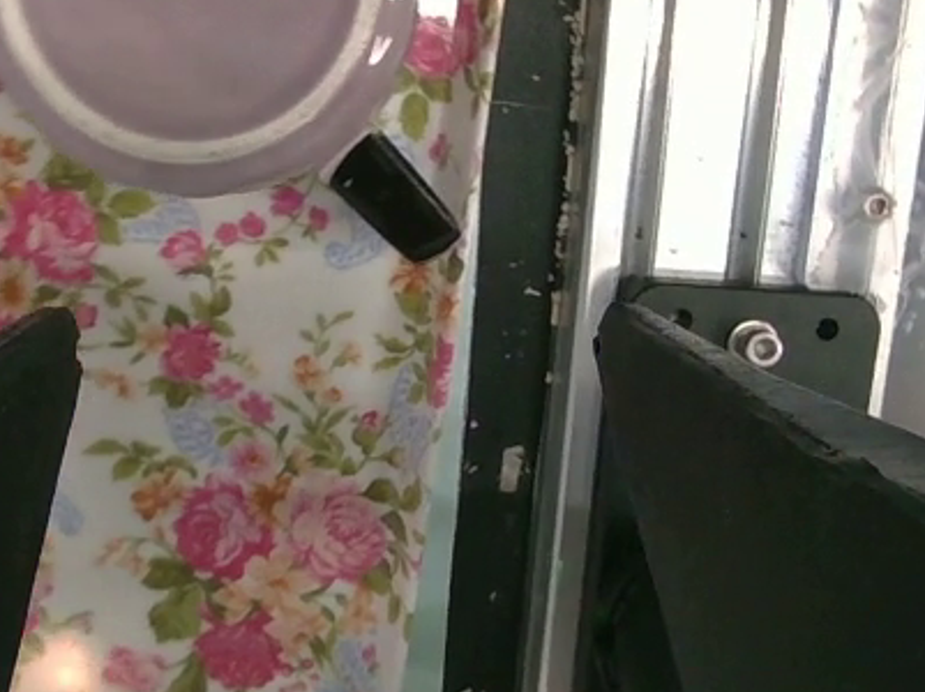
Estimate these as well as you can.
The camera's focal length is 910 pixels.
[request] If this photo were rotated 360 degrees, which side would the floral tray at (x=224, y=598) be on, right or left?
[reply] left
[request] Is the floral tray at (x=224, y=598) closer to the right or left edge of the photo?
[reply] left
